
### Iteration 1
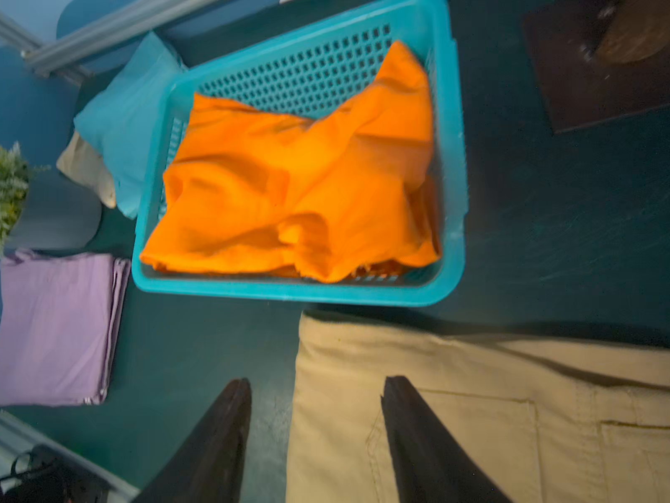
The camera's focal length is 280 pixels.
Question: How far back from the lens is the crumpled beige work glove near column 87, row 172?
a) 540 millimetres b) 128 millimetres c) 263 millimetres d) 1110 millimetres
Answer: a

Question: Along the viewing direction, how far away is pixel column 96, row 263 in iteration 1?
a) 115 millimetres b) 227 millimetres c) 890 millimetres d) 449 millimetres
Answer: d


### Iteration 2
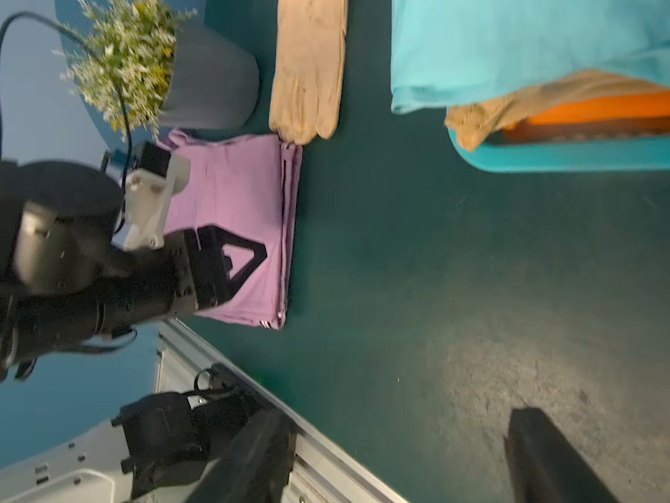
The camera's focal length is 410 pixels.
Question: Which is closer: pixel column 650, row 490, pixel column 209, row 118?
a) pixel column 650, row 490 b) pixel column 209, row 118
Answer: a

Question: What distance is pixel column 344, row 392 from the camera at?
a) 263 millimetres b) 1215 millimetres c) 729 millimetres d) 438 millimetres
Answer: d

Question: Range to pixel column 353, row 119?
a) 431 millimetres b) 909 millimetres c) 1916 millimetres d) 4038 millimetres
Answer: a


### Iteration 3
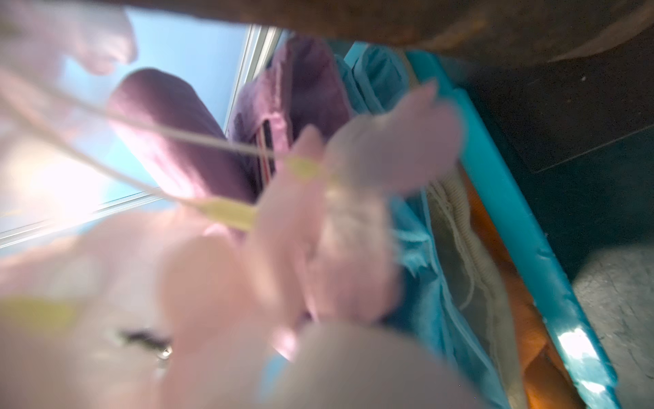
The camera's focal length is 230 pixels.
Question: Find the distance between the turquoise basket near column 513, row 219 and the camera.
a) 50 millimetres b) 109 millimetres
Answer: b

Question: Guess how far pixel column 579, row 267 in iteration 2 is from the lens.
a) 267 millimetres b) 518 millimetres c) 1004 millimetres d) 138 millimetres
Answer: a

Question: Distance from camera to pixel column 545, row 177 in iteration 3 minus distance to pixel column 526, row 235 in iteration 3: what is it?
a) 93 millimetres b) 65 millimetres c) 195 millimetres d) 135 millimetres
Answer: b

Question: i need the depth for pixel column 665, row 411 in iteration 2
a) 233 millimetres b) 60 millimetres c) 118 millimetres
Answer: a

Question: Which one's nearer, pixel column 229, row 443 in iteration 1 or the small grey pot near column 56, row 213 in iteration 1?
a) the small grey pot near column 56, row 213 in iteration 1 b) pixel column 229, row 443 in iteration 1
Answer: b

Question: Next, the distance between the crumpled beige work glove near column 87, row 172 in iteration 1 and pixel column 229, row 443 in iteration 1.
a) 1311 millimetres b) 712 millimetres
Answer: b

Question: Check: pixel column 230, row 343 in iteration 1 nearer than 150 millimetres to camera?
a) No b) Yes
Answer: a

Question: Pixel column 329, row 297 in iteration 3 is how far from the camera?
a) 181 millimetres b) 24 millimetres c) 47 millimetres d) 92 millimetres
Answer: d

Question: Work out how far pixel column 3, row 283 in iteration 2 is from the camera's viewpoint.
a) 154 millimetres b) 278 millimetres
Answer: b

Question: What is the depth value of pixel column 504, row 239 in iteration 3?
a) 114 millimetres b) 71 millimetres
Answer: a

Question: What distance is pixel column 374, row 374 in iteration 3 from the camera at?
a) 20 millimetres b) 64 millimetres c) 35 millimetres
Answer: b

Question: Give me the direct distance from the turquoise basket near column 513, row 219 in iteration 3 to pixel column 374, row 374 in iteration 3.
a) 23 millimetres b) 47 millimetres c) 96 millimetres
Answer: c

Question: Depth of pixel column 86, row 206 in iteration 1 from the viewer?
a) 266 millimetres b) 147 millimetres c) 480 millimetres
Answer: c

